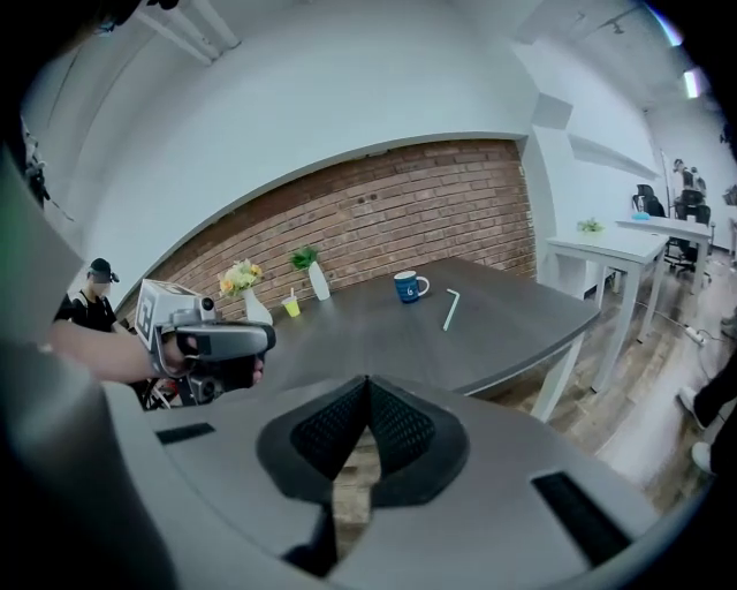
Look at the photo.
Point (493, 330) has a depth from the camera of 326 mm.
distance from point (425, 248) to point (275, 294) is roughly 978 mm
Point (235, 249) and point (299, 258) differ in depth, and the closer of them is point (299, 258).
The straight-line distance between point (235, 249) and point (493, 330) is 1361 mm.
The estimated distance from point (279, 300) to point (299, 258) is 399 mm.
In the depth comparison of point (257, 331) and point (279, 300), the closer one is point (257, 331).
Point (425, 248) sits 974 mm from the camera.
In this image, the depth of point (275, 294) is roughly 1053 mm.
